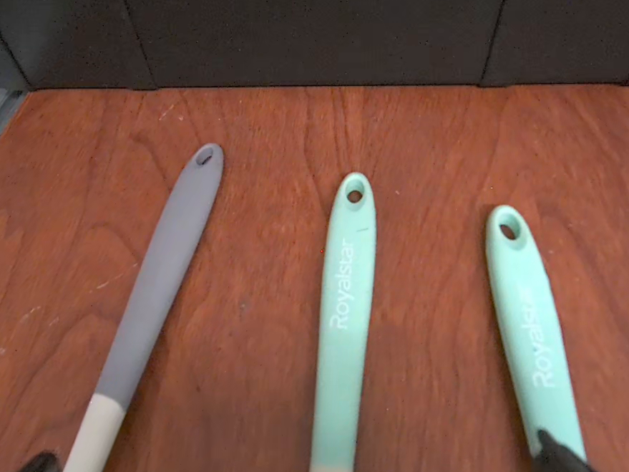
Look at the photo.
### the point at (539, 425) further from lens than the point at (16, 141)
no

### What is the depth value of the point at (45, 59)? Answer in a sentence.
Looking through the camera, the point at (45, 59) is about 9.7 inches away.

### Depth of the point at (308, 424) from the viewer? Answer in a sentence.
The point at (308, 424) appears at a camera distance of 6.6 inches.

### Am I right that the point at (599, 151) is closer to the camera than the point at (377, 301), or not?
no

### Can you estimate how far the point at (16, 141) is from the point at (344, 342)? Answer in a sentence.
The point at (344, 342) and the point at (16, 141) are 8.2 inches apart.

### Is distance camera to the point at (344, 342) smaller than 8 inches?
yes

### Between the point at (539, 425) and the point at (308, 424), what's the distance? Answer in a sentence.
From the point at (539, 425) to the point at (308, 424) it is 2.8 inches.

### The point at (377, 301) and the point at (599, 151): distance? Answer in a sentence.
The distance separating the point at (377, 301) and the point at (599, 151) is roughly 5.1 inches.

